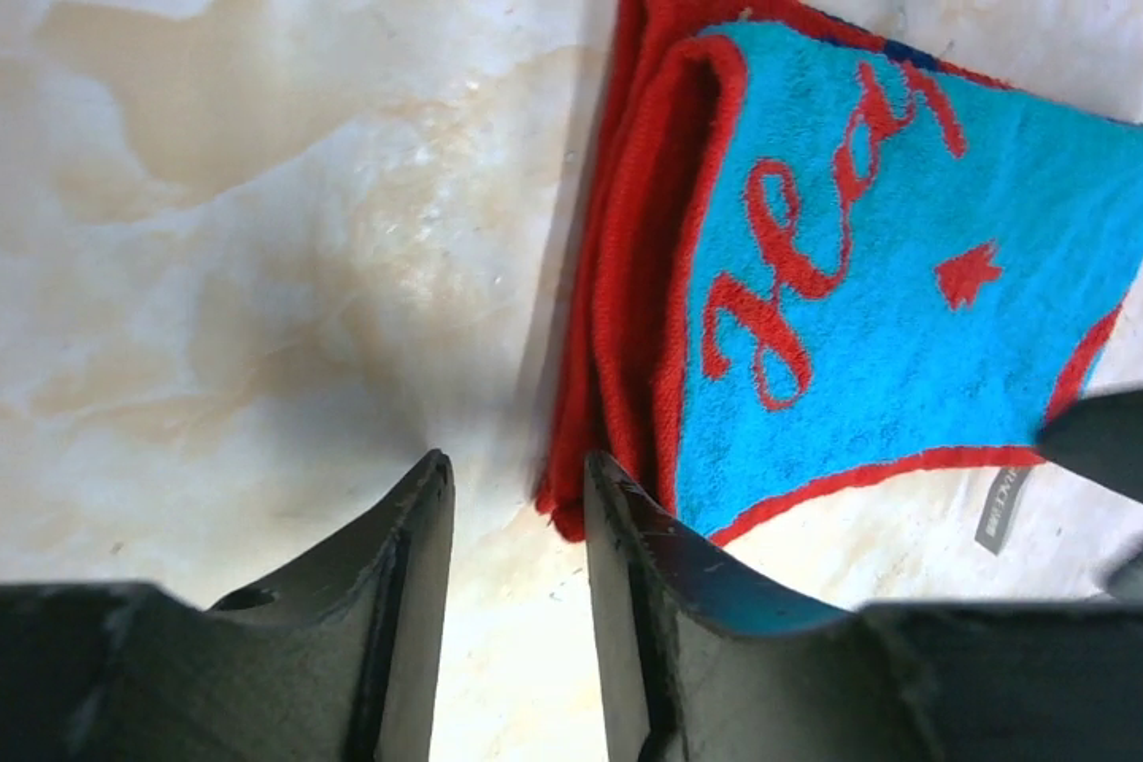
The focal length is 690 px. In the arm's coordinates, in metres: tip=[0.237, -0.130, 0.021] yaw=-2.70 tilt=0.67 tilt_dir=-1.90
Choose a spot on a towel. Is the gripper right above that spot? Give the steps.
Towel: at (873, 221)
Going straight down, the gripper lands at: (489, 443)
Gap right in the image ≈ 0.101 m
Gap up in the image ≈ 0.045 m
Image right, in the arm's axes = (cos(yaw), sin(yaw)) = (cos(-2.70), sin(-2.70)) = (-0.904, -0.427)
Image up, in the arm's axes = (-sin(yaw), cos(yaw)) = (0.427, -0.904)
Move = gap right * image right + gap up * image up = 0.101 * (-0.904, -0.427) + 0.045 * (0.427, -0.904) = (-0.072, -0.084) m
Target = tip + move = (0.237, -0.130) + (-0.072, -0.084) = (0.165, -0.214) m
Distance to move = sqrt((-0.072)^2 + (-0.084)^2) = 0.111 m
Lined up (within 0.02 m)? 0.111 >= 0.02, so no
